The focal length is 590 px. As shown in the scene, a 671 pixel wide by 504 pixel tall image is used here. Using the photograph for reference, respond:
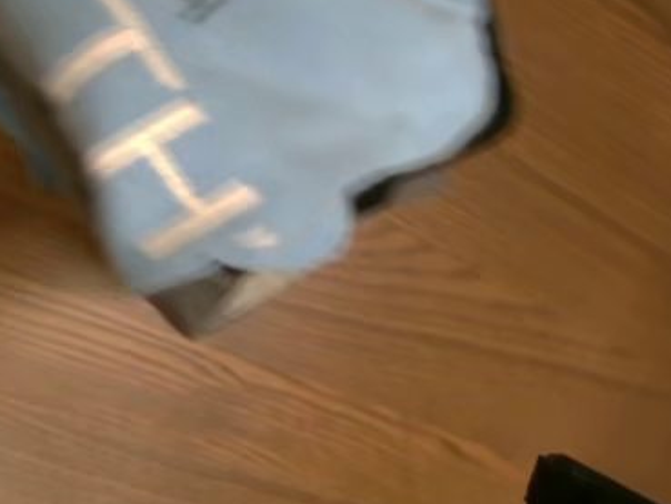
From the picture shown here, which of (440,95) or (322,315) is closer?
(440,95)

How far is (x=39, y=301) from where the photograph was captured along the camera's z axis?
0.31 m

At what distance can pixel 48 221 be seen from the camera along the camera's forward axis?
1.006 feet

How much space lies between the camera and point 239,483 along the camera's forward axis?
379 mm

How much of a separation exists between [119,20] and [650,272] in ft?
1.74

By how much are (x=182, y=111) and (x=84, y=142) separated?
26 millimetres

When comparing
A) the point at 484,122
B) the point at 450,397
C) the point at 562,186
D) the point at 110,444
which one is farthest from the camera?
the point at 562,186

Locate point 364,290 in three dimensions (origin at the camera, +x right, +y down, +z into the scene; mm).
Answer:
(18, 26, 412)

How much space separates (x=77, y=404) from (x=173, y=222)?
0.23 meters

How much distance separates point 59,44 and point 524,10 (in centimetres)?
39.9

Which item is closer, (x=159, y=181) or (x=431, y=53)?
(x=159, y=181)

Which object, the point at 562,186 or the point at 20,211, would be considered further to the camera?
the point at 562,186

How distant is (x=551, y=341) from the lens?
0.50 metres

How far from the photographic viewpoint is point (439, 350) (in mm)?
448

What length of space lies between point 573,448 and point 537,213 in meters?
0.21

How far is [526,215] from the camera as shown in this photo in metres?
0.48

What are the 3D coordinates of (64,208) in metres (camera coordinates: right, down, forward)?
(-0.150, -0.024, 0.310)

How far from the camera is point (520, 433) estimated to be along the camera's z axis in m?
0.50

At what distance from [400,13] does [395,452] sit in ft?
1.05

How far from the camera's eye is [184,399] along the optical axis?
0.35 metres

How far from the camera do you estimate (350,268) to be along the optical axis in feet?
1.33

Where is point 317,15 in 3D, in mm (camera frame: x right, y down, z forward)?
(-6, -73, 184)

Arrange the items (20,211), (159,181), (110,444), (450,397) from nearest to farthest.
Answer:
(159,181) < (20,211) < (110,444) < (450,397)
